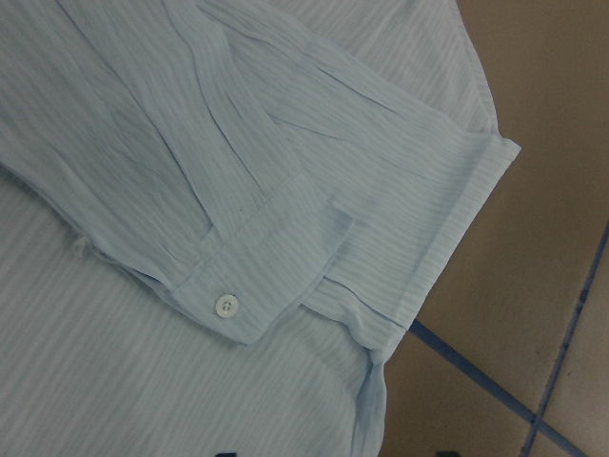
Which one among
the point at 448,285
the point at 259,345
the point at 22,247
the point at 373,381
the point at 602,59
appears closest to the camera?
the point at 22,247

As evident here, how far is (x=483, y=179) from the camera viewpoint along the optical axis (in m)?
0.328

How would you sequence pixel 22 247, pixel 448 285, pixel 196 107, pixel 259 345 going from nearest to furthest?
pixel 22 247 → pixel 196 107 → pixel 259 345 → pixel 448 285

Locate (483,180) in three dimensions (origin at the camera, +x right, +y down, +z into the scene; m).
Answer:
(0.132, -0.038, 0.328)

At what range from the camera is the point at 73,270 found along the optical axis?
0.204 meters

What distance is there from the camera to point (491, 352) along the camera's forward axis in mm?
358

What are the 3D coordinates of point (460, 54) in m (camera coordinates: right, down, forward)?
(0.118, -0.134, 0.337)

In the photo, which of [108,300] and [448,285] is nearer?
[108,300]

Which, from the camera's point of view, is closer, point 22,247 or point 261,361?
point 22,247

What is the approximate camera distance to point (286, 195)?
0.836 feet

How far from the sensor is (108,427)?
0.212m

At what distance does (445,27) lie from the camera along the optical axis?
329 millimetres

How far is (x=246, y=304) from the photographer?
24.0 cm

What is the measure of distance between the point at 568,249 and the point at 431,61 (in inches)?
9.02

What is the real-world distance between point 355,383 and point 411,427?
0.067 m

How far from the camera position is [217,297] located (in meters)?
0.233

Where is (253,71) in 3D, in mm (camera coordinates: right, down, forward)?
(-29, -90, 250)

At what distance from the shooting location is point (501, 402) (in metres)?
0.365

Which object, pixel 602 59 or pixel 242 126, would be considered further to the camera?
pixel 602 59

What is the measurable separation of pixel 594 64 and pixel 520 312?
264mm

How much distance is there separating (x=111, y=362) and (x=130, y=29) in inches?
6.31

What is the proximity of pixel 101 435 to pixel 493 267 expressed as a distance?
0.981ft
